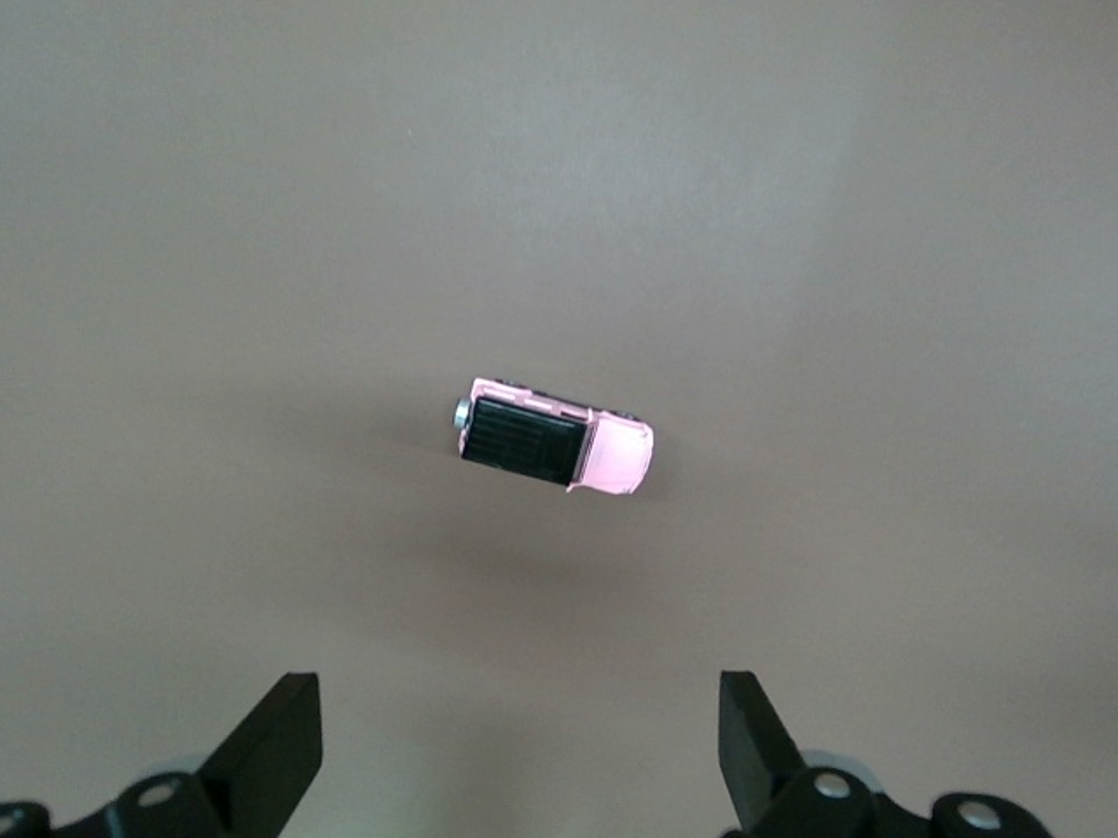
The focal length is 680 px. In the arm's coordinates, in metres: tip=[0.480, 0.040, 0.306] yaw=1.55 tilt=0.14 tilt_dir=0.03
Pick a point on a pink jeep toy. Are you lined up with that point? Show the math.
Pink jeep toy: pixel (517, 428)
Spot straight below the gripper: (544, 428)
Gap right in the picture ≈ -0.016 m
Gap up in the picture ≈ 0.001 m
Picture right, in the arm's axes = (cos(yaw), sin(yaw)) = (cos(1.55), sin(1.55)) = (0.021, 1.000)
Picture up, in the arm's axes = (-sin(yaw), cos(yaw)) = (-1.000, 0.021)
Move = gap right × picture right + gap up × picture up = -0.016 × (0.021, 1.000) + 0.001 × (-1.000, 0.021) = (-0.001, -0.016) m
New position = tip + move = (0.480, 0.040) + (-0.001, -0.016) = (0.479, 0.024) m
Distance to move = √((-0.001)² + (-0.016)²) = 0.016 m
Lined up (within 0.02 m)? 0.016 < 0.02, so yes
